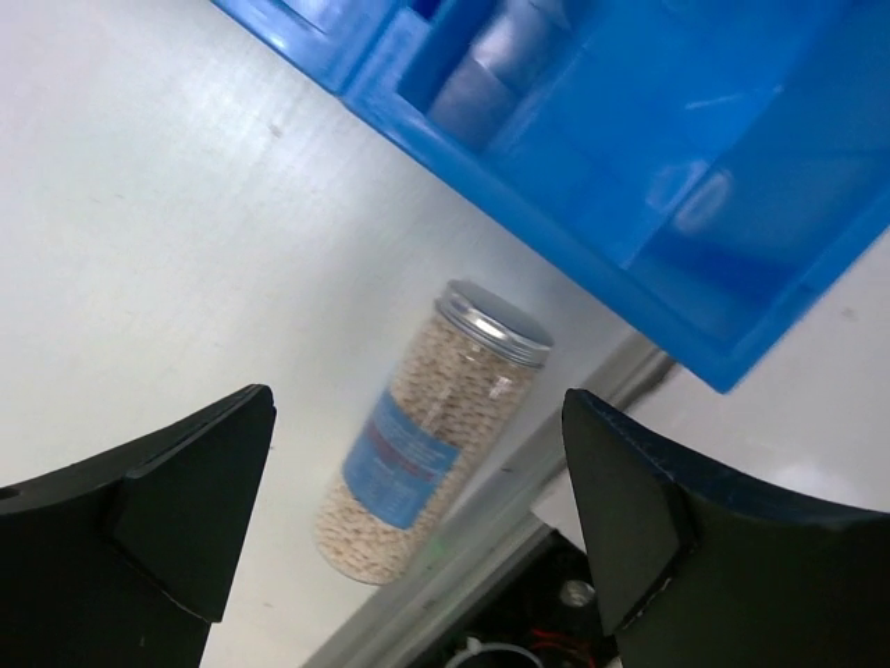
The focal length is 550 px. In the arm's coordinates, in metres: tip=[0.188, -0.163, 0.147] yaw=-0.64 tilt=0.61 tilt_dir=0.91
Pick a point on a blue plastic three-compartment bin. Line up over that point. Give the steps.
Blue plastic three-compartment bin: pixel (687, 152)
Going straight down, the gripper lands at: (422, 298)
Gap right in the image ~ 0.126 m
Gap up in the image ~ 0.072 m
Image right, in the arm's axes = (cos(yaw), sin(yaw)) = (cos(-0.64), sin(-0.64)) = (0.802, -0.597)
Image up, in the arm's axes = (-sin(yaw), cos(yaw)) = (0.597, 0.802)
Move = gap right * image right + gap up * image up = 0.126 * (0.802, -0.597) + 0.072 * (0.597, 0.802) = (0.144, -0.017) m
Goal = tip + move = (0.188, -0.163) + (0.144, -0.017) = (0.332, -0.180) m
Length of the move = sqrt(0.144**2 + (-0.017)**2) = 0.145 m
Lined up before the move (within 0.02 m)? 0.145 >= 0.02, so no
